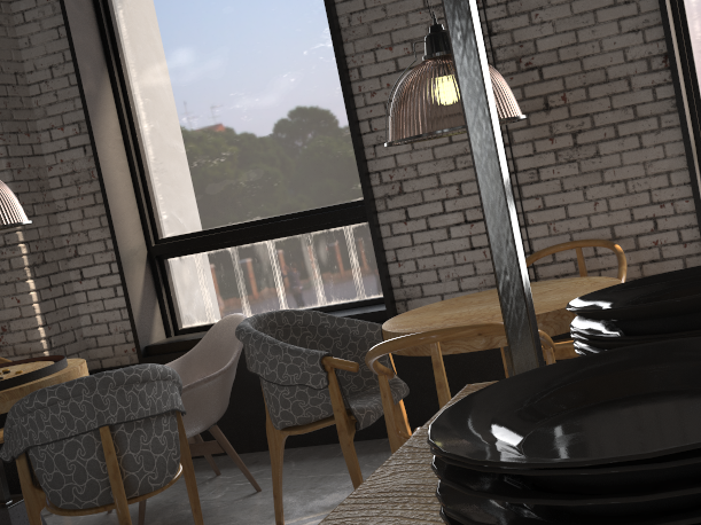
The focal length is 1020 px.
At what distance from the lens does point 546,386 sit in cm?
83

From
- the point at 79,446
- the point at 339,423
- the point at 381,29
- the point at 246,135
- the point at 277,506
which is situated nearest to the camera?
the point at 79,446

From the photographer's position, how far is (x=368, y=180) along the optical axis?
209 inches

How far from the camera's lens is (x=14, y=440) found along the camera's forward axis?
3645 millimetres

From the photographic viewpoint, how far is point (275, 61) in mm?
5761

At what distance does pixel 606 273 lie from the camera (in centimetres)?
492

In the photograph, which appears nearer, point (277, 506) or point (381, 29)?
point (277, 506)

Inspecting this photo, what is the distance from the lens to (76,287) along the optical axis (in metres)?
6.13

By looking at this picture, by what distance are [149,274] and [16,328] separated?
79 centimetres

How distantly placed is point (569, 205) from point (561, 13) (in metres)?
0.93

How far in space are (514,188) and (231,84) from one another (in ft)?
6.05

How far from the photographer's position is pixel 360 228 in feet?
18.7

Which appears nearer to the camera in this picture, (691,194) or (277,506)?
(277,506)

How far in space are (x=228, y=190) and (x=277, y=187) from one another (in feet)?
1.03

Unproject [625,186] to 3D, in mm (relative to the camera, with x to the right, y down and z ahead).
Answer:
(1330, -369, 4834)

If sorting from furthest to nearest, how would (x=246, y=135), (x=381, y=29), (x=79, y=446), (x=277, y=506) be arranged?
(x=246, y=135), (x=381, y=29), (x=277, y=506), (x=79, y=446)

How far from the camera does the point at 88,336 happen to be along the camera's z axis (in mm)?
6154

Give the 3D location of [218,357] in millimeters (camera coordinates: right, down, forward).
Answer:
(-660, 476, 5191)

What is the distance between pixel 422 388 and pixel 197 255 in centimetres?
167

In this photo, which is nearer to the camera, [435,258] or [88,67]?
[435,258]

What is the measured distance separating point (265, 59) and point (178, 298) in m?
1.54

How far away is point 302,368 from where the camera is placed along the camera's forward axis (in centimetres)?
390

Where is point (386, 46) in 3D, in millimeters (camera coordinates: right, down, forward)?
(183, -1107, 5192)
